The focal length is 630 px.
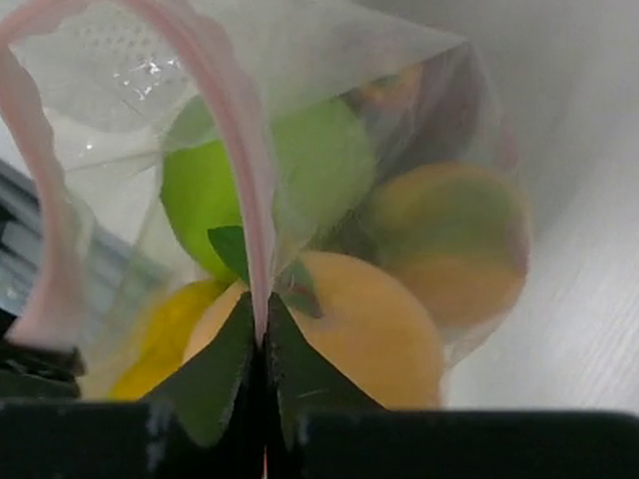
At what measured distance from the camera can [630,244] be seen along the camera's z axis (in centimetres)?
39.6

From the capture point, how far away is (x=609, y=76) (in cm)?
38.4

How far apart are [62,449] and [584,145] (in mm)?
406

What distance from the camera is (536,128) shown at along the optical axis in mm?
402

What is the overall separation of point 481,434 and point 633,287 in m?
0.406

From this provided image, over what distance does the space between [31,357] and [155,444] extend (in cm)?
13.0

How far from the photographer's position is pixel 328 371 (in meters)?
0.097

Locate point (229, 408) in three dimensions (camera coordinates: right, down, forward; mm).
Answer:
(-11, 21, 80)

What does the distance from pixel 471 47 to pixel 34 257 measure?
1.289ft

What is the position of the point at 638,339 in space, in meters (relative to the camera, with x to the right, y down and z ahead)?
(0.193, 0.060, 0.406)

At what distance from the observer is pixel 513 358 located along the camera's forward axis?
17.03 inches

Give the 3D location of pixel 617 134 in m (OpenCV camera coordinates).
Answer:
(0.173, -0.062, 0.388)

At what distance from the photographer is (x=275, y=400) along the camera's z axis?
8.4 cm

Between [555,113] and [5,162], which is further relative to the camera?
[5,162]

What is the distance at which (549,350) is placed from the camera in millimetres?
424

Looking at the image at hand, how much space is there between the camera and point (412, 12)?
16.22 inches

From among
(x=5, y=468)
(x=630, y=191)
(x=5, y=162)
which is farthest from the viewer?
(x=5, y=162)

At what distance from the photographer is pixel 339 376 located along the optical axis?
0.312 ft

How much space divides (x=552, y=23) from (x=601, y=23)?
0.086 feet

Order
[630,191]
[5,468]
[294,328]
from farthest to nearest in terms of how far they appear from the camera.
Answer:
[630,191] → [294,328] → [5,468]

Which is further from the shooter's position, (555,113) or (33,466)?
(555,113)

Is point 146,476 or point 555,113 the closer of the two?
point 146,476

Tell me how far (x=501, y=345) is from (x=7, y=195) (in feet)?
1.376
